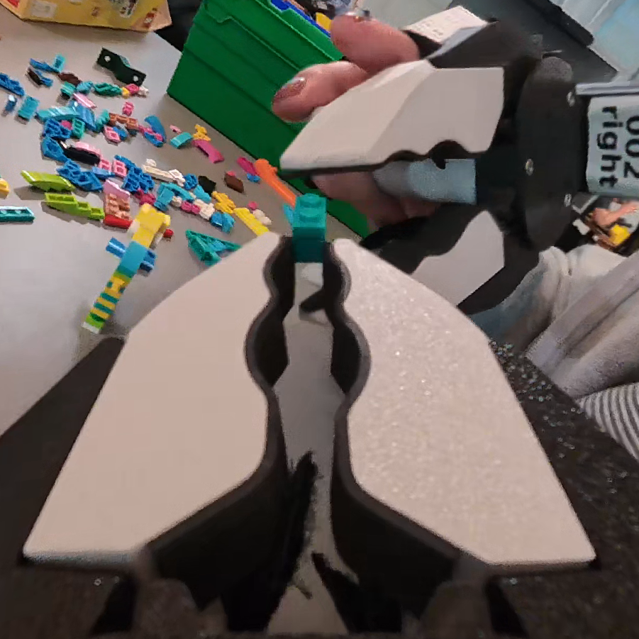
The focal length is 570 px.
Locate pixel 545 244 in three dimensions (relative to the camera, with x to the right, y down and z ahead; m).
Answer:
(0.088, -0.031, 0.226)

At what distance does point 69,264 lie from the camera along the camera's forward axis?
285 mm

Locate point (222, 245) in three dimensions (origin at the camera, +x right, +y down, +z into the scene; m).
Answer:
(-0.069, -0.055, 0.397)

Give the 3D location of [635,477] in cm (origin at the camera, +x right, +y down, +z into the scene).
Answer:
(4.0, 2.0, 7.5)

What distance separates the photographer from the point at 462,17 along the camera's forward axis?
2319mm

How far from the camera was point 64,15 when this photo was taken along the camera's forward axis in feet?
1.765

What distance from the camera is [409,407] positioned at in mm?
84

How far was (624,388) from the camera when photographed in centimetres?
29.2

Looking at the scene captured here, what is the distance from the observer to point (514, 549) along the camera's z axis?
0.066 metres

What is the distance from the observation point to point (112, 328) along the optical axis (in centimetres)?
27.1

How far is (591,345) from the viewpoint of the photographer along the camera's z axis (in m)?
0.322

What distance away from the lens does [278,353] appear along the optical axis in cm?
10.6
